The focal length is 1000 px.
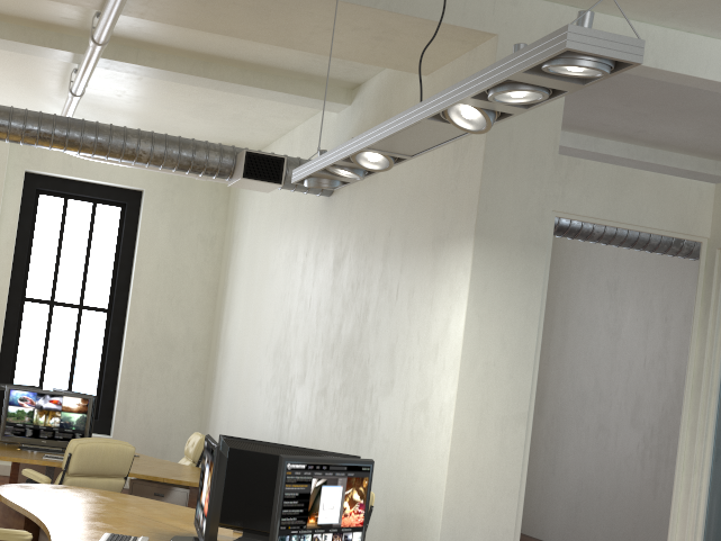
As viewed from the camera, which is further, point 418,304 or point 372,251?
point 372,251

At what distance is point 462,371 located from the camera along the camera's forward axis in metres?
6.85

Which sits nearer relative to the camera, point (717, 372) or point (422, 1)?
point (422, 1)

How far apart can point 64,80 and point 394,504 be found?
18.3 feet

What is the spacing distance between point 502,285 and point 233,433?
5.46 m

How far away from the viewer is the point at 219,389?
40.8ft

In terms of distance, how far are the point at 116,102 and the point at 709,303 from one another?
631 cm

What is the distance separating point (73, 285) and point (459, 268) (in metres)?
14.8

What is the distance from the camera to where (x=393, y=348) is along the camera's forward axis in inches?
309

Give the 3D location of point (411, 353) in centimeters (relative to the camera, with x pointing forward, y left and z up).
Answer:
(754, -36, -62)

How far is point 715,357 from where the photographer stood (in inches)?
293

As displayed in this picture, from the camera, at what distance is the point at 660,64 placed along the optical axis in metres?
7.57

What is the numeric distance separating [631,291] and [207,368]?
17.7ft

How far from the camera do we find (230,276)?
12.8m

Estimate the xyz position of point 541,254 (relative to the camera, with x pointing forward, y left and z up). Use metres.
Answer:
(7.12, -1.19, 0.10)

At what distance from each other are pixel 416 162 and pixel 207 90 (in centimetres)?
295

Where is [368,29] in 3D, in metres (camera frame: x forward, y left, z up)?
(7.18, -0.03, 1.67)

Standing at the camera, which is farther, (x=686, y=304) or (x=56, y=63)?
(x=686, y=304)

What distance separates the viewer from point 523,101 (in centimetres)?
431

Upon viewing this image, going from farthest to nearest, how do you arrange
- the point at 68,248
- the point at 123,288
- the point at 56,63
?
the point at 68,248, the point at 123,288, the point at 56,63

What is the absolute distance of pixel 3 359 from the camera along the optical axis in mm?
12344

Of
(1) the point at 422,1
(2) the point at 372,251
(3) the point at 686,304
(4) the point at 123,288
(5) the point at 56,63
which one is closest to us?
(1) the point at 422,1

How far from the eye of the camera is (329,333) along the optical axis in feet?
30.1
